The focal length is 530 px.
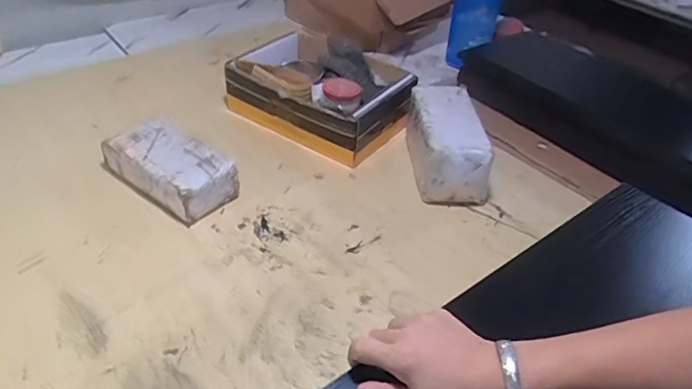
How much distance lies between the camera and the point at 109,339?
0.640 metres

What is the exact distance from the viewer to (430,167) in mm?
849

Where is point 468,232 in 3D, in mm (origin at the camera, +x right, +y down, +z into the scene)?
(191, 60, 834)

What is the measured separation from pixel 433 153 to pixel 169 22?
1034 mm

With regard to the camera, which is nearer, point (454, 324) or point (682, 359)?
point (682, 359)

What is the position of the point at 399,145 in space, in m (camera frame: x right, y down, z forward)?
(0.107, -0.098, 1.065)

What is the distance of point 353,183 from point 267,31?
704 millimetres

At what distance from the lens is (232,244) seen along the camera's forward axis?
779 millimetres

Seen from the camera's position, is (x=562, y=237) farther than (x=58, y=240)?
No

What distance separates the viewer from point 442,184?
83.6 cm

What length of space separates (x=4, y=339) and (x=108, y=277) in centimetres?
13.3

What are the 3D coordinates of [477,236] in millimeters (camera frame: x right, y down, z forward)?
(204, 65, 830)

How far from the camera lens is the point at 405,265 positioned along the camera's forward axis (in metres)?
0.758

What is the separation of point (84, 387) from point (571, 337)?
50.5 centimetres

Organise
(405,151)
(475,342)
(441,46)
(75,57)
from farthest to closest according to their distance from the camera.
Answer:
1. (441,46)
2. (75,57)
3. (405,151)
4. (475,342)

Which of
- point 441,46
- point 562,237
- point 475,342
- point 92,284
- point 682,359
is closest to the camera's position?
point 682,359

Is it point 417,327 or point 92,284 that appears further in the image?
point 92,284

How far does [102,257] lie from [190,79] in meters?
0.595

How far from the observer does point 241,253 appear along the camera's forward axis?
76.5cm

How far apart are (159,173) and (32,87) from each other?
0.486m

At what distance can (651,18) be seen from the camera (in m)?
2.244

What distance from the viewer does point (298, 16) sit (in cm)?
177.7

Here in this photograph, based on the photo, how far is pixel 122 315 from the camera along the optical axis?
2.194 ft
